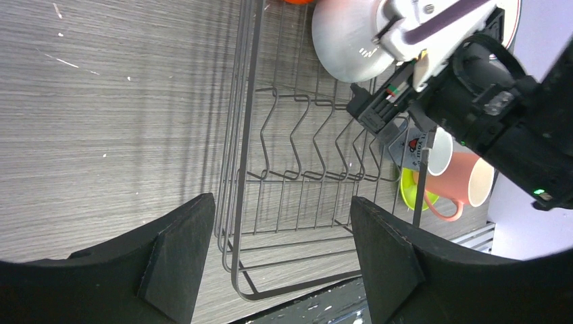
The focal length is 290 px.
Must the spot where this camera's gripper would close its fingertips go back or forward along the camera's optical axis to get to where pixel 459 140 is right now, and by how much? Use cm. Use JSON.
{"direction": "forward", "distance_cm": 7.3}

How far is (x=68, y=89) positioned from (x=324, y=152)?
290 mm

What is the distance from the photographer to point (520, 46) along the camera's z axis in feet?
2.286

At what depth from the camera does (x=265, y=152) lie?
0.354m

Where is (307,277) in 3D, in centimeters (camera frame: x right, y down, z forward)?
(3.1, 16.8, 42.7)

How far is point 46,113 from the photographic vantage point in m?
0.235

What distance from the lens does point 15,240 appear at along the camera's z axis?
237mm

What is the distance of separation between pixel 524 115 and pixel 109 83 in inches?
12.53

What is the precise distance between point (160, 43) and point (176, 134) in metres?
0.087

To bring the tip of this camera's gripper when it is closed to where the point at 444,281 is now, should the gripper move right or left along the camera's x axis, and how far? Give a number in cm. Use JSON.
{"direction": "right", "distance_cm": 3.7}

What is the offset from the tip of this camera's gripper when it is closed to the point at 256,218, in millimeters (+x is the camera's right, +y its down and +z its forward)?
(-34, 50, 211)

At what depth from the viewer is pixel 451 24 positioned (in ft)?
0.503

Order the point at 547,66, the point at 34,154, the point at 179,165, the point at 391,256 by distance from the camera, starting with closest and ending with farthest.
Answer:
the point at 391,256 → the point at 34,154 → the point at 179,165 → the point at 547,66

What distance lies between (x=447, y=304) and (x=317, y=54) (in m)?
0.319

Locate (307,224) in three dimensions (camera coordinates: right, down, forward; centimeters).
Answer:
(2.9, 8.6, 40.9)

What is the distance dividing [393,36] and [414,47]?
0.042 feet

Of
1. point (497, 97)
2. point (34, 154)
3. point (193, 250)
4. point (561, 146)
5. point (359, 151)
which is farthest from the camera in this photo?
point (359, 151)

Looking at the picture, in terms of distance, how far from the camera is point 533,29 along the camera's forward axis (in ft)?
2.222

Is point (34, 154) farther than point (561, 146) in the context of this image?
Yes

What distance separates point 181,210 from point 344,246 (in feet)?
1.273

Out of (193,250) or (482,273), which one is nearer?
(482,273)

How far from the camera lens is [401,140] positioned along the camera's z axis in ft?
1.401

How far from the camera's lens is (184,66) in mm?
288

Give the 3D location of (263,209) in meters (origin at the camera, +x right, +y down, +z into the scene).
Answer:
(-0.029, 0.059, 0.365)

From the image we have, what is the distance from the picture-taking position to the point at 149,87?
10.76 inches

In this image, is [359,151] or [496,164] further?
[359,151]

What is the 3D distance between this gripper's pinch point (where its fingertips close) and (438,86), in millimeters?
157
